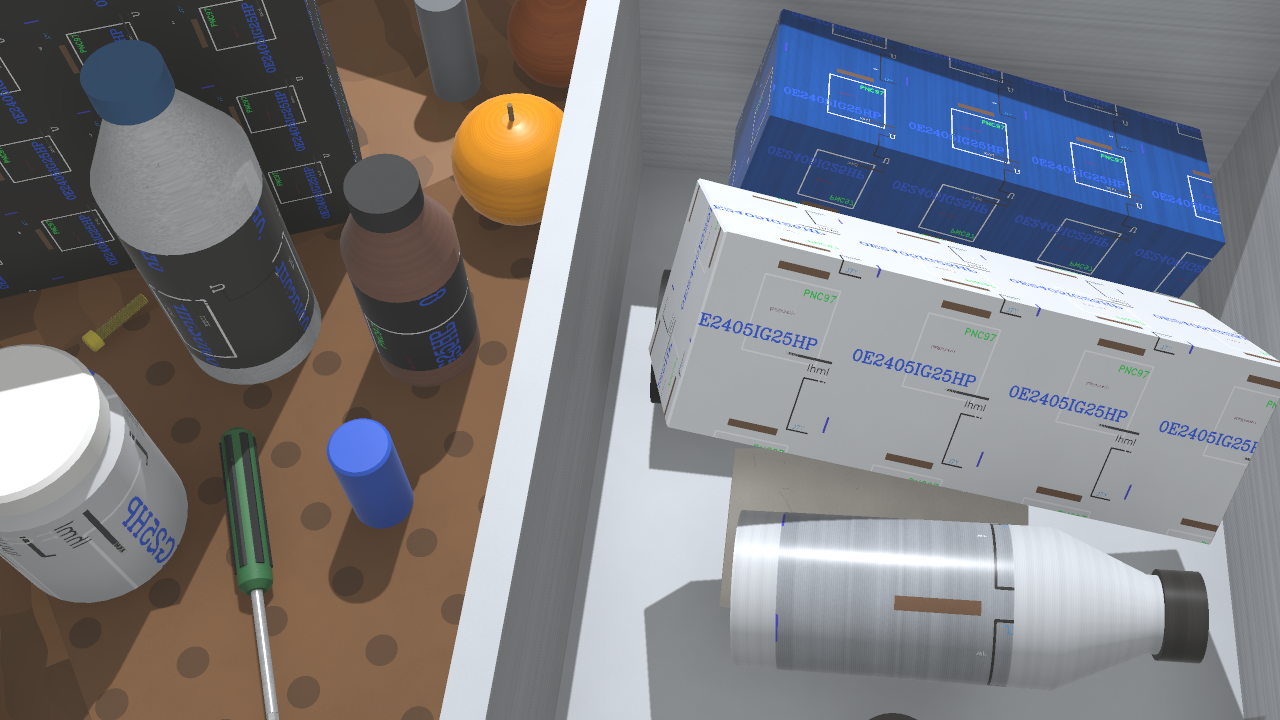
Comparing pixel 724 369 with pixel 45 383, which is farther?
pixel 45 383

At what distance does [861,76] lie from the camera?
528 mm

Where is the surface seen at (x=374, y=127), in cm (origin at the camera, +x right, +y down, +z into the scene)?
(-14.1, -12.3, 68.5)

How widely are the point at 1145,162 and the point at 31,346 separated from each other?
45.4 centimetres

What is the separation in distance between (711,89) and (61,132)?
0.288 m

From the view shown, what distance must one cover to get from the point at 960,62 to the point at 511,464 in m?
0.285

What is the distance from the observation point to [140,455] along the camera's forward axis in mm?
515

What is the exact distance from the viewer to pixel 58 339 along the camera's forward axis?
0.621 metres

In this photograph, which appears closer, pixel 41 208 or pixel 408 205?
pixel 408 205

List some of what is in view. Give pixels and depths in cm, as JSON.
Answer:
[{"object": "bottle", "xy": [197, 219], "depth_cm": 50.1}]

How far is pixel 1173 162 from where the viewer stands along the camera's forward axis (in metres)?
0.543

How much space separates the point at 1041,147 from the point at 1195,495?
159 mm

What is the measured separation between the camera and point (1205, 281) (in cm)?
61.2

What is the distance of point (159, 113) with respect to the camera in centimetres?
47.4

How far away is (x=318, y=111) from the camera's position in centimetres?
58.1

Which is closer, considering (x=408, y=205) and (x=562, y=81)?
(x=408, y=205)

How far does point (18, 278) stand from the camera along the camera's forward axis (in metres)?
0.622

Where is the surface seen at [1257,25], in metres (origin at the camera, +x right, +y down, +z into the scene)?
(0.254, -0.138, 0.531)
